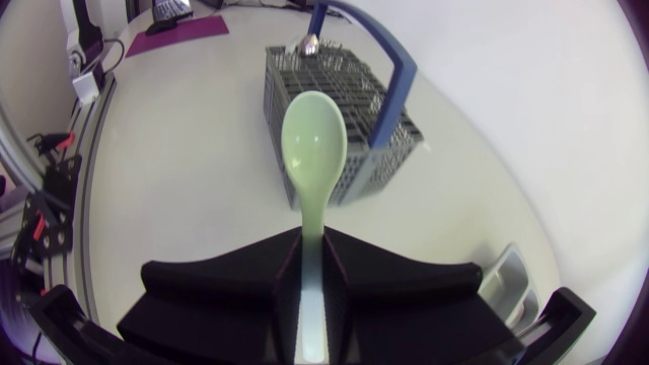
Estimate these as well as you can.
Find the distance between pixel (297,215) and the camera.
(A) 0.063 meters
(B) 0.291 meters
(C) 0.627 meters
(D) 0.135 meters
(B)

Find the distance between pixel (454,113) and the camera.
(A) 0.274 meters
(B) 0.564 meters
(B)

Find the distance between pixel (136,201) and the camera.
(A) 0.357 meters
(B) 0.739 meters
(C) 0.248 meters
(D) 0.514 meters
(C)

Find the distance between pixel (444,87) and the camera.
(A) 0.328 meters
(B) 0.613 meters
(B)

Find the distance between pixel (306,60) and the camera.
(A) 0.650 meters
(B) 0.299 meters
(B)

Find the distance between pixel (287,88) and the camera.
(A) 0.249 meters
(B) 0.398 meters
(A)

